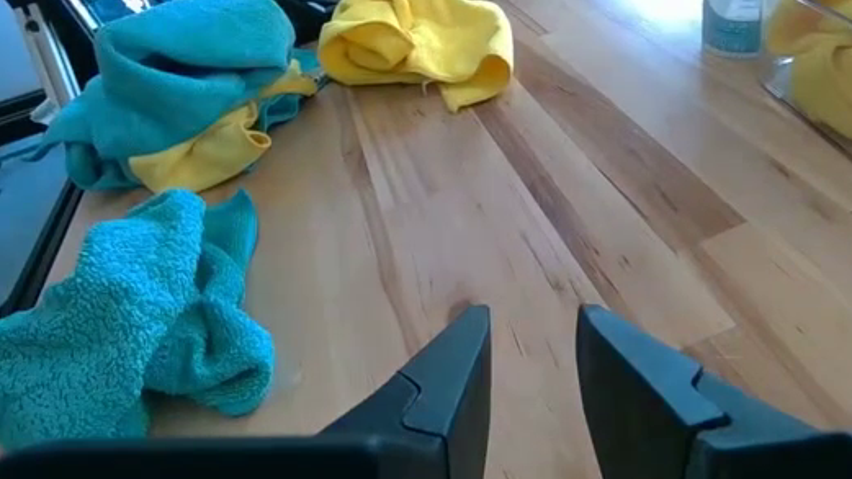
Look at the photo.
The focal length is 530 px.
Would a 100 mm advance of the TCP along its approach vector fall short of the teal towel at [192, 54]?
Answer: yep
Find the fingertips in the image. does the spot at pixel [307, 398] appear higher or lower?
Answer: lower
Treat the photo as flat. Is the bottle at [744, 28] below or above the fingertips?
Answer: above
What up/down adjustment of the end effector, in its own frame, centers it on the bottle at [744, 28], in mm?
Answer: up 62 mm
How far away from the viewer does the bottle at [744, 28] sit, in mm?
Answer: 367 mm
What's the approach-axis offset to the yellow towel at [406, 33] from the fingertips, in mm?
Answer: 360 mm
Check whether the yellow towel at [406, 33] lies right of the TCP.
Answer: nope
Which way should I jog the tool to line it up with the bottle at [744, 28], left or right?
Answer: right
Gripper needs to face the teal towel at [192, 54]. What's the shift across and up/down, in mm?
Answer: left 219 mm, up 45 mm
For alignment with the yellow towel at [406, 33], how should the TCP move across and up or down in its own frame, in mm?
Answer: left 81 mm, up 59 mm
